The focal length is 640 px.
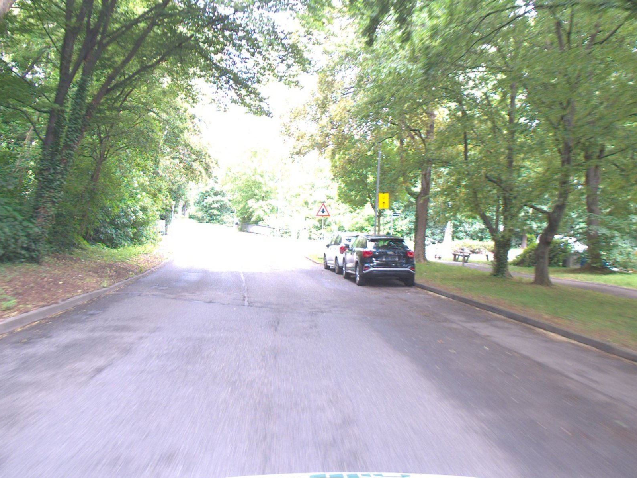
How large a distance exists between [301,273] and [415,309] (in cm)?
1075

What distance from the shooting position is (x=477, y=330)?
1084 centimetres

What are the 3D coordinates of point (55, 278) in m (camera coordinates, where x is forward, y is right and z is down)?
(15.34, -6.24, 0.90)

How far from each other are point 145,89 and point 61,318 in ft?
53.0

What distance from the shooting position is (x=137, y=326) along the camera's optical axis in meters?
10.6

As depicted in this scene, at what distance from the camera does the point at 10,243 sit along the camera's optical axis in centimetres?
1439

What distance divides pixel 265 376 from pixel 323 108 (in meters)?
27.4

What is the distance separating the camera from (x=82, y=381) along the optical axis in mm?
6703

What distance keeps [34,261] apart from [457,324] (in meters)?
11.0

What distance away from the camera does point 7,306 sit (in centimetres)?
1104

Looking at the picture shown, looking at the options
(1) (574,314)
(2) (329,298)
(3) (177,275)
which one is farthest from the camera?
(3) (177,275)

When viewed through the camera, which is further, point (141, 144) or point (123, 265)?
point (141, 144)

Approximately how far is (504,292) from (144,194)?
20997 millimetres

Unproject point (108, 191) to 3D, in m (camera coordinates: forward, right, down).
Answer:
(27.17, -8.82, -1.90)

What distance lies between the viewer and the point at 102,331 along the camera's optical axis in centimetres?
1014

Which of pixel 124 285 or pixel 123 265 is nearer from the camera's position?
pixel 124 285

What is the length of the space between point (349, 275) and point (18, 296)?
12.2 metres

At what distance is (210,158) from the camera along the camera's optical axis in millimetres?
42489

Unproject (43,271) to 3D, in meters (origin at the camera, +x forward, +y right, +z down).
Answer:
(15.94, -6.78, 0.75)

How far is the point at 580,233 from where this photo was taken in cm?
3118

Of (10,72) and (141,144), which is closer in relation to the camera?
(10,72)

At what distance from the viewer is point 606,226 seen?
92.2 feet

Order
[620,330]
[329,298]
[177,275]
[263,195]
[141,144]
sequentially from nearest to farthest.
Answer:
1. [620,330]
2. [329,298]
3. [177,275]
4. [141,144]
5. [263,195]
